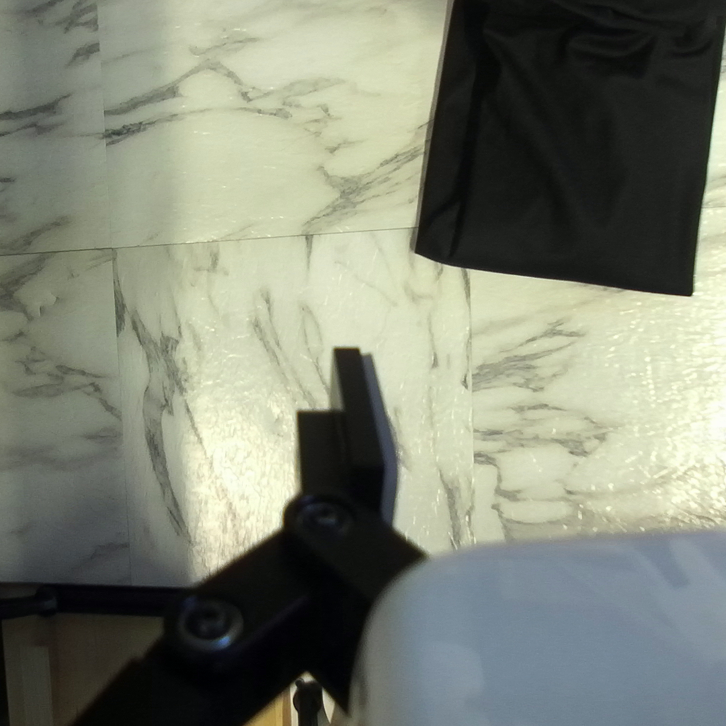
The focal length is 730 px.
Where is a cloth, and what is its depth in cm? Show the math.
Position in the image: (570, 132)
Edges: (434, 111), (708, 147)
Apparent span = √((708 - 434)² + (147 - 111)²) = 276 px
True span ≈ 20.3 cm
Distance from the camera = focal length × true span / apparent span = 730 × 20.3 / 276 = 53.7 cm
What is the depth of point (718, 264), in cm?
54.7
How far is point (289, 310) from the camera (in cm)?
61.9
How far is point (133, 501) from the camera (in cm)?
66.2
